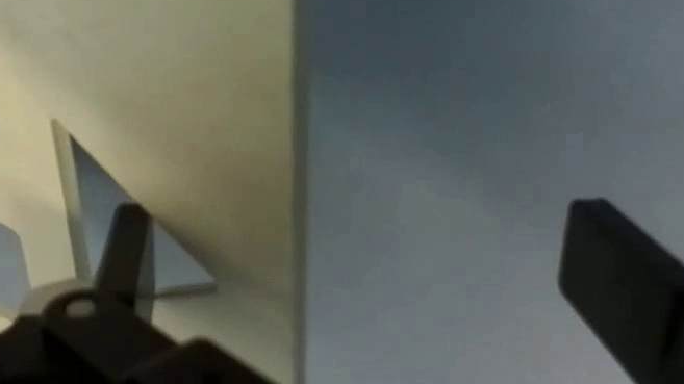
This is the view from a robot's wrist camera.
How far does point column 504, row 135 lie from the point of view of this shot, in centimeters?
The depth is 38.4 centimeters.
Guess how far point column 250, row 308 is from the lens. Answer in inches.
The camera is 6.1 inches from point column 250, row 308.
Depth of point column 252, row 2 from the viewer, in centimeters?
I'd say 11.6 centimeters.
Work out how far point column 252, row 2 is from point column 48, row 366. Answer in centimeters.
Somewhere around 6.3 centimeters.
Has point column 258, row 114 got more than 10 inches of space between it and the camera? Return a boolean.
False
